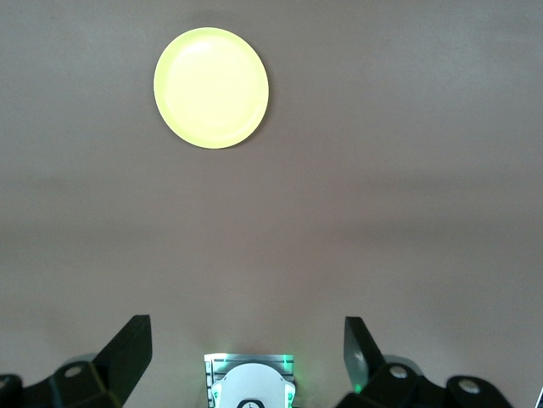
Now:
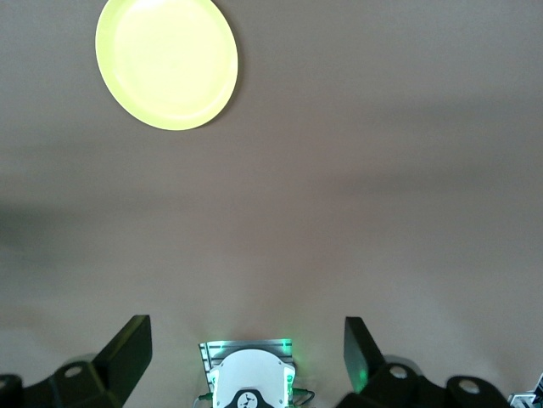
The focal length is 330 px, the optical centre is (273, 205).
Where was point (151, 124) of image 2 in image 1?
[189, 142]
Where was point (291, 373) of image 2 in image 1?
[291, 391]
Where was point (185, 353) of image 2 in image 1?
[189, 365]
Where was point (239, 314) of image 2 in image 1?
[246, 326]
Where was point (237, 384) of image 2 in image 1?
[240, 395]
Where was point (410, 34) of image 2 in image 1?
[407, 84]
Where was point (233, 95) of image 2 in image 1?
[260, 123]
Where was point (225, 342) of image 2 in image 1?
[229, 356]
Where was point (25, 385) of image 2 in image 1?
on the gripper
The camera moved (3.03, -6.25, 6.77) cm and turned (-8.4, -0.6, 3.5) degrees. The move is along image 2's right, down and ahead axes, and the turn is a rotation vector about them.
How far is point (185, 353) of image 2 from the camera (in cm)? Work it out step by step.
Same point in image 1: (189, 365)
Lens distortion: small
With the camera's turn undone = (189, 365) rotated by (8.4, 0.6, -3.5) degrees = (205, 313)
Parallax in y = 313 − 353 = -40 px
Pixels from centre = 313 − 205 = 108 px
Depth = (focal length × move down − pixels from centre × move ahead) / parallax = (330 × (-6.25) − 108 × 6.77) / (-40) = (-2062.5 − 731.16) / (-40) = -2793.66 / (-40) = 69.8 cm
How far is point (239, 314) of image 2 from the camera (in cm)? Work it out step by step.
Same point in image 1: (246, 326)
Lens distortion: small
With the camera's turn undone = (246, 326) rotated by (8.4, 0.6, -3.5) degrees = (256, 275)
Parallax in y = 275 − 314 = -39 px
Pixels from centre = 275 − 205 = 70 px
Depth = (focal length × move down − pixels from centre × move ahead) / parallax = (330 × (-6.25) − 70 × 6.77) / (-39) = (-2062.5 − 473.9) / (-39) = -2536.4 / (-39) = 65.0 cm
